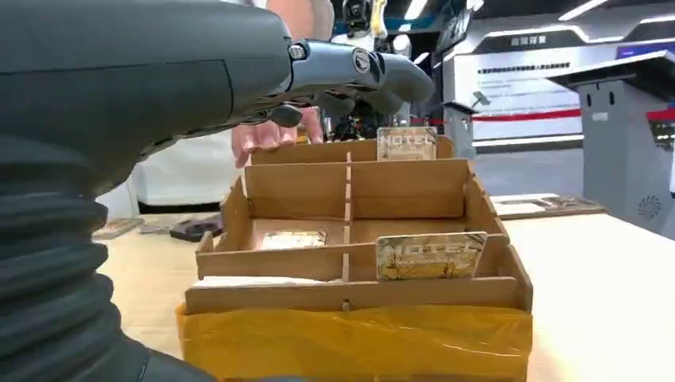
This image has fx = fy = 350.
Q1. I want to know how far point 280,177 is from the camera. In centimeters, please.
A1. Maybe 30.6 centimeters.

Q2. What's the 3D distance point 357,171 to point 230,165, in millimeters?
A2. Roughly 429 millimeters in a straight line.

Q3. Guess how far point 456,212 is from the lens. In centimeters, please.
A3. About 30.6 centimeters.

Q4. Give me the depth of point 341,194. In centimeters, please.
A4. Approximately 30.6 centimeters.

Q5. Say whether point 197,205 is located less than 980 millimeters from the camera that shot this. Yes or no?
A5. Yes

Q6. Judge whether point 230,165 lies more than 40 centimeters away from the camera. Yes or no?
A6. Yes

